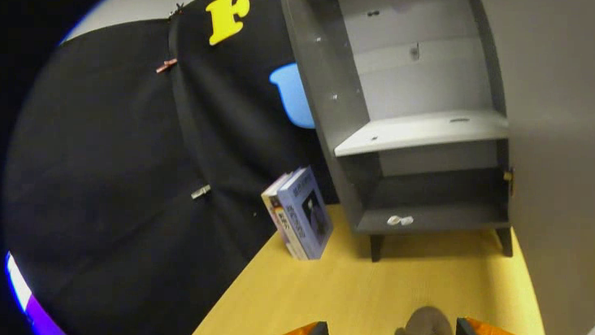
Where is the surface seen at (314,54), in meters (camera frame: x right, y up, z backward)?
(0.015, 0.265, -0.503)

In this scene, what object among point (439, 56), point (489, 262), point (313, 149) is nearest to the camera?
point (489, 262)

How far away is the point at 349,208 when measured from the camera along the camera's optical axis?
534 millimetres

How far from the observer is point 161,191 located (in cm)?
95.8

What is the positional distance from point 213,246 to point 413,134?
964mm

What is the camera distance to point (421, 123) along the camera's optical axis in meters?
0.53

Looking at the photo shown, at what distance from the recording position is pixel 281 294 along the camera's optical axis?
599 millimetres

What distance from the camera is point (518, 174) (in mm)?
301

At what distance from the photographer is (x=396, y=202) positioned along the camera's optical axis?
1.952 ft

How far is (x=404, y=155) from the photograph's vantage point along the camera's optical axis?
72.3cm

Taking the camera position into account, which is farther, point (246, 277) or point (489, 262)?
point (246, 277)

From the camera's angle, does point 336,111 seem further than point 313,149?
No

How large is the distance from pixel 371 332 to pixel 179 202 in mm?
895

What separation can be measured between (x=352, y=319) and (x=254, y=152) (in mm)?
715

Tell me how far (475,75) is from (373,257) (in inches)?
23.53

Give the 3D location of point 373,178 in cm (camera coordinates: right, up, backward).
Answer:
(20.2, -3.2, -69.3)

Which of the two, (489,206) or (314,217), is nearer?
(489,206)

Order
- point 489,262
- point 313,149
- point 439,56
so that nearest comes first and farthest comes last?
point 489,262 < point 439,56 < point 313,149

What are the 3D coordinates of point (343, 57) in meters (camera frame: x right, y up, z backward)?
(0.091, 0.325, -0.626)

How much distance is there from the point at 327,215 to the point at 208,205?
1.910 ft

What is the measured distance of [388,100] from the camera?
0.68 m

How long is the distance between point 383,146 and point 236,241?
0.90 m

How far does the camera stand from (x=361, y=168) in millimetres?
625
